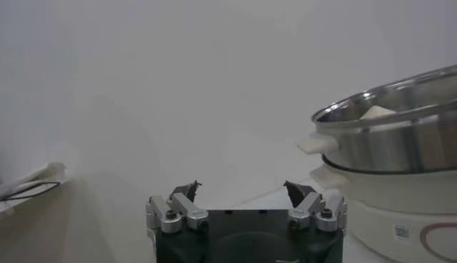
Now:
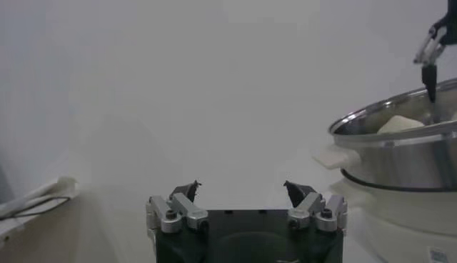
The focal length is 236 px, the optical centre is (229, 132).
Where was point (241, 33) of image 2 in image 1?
[232, 23]
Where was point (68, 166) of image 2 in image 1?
[57, 152]
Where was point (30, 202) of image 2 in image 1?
[19, 187]
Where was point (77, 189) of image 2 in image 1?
[67, 175]
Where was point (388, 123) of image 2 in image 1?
[367, 113]
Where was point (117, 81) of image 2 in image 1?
[107, 67]
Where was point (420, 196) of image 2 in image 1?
[390, 178]
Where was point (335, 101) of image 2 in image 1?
[321, 92]
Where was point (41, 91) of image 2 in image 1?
[28, 75]
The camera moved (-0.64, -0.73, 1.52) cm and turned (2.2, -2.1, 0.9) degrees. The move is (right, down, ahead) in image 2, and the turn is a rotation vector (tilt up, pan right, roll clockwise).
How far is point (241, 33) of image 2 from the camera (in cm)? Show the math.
Same point in image 1: (232, 23)
Lens distortion: small
Without the rotation = (232, 23) rotated by (-2.2, 2.1, -0.9) degrees = (239, 34)
Parallax in x = 239 - 241 = -2 px, too small to triangulate
Estimated depth ≈ 61.1 cm
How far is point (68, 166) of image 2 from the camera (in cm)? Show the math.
Same point in image 1: (57, 152)
Lens distortion: small
Without the rotation = (57, 152) rotated by (-2.2, 2.1, -0.9) degrees = (70, 163)
Parallax in y = 163 - 166 = -3 px, too small to triangulate
Estimated depth ≈ 61.2 cm
